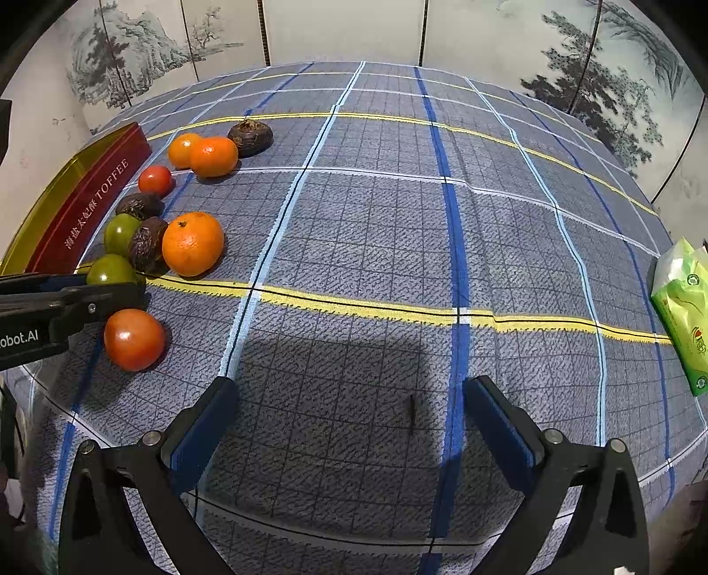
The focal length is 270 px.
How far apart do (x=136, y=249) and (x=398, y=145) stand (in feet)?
0.70

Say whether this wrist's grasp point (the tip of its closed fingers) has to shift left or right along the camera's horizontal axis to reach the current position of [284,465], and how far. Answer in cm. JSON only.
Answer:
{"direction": "left", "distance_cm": 2.9}

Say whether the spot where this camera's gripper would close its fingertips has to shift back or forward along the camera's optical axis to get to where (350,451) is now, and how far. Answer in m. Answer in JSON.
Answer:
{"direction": "back", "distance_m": 0.031}

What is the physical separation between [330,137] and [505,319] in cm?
20.2

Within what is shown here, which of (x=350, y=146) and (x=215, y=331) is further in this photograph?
(x=350, y=146)

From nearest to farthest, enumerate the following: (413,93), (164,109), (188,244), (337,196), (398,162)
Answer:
(188,244), (337,196), (398,162), (413,93), (164,109)

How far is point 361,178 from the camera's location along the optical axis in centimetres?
17.8

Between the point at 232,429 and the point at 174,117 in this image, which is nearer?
the point at 232,429

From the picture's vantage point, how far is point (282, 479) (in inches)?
3.62

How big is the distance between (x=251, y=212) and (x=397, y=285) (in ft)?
0.35

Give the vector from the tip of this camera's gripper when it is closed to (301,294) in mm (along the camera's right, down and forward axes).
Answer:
(-26, -39, 4)

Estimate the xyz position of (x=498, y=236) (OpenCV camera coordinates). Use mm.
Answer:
(93, -41, 152)

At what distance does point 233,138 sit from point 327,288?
0.17m

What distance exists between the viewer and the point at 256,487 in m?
0.09

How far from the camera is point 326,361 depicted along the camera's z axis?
4.62 inches

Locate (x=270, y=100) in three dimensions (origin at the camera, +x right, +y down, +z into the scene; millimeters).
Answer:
(-107, -263, 275)

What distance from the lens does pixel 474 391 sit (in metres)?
0.10

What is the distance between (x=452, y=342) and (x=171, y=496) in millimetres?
122

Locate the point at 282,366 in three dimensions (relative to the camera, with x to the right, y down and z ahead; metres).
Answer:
(-0.031, 0.030, 0.116)

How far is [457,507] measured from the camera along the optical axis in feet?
0.27

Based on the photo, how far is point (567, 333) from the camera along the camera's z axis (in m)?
0.12

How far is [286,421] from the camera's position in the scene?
4.10 inches

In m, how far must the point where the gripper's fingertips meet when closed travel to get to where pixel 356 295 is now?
0.04

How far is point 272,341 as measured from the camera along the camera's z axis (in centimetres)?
12.2

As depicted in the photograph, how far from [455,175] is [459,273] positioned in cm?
9.4

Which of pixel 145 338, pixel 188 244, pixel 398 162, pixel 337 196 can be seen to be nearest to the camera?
pixel 145 338
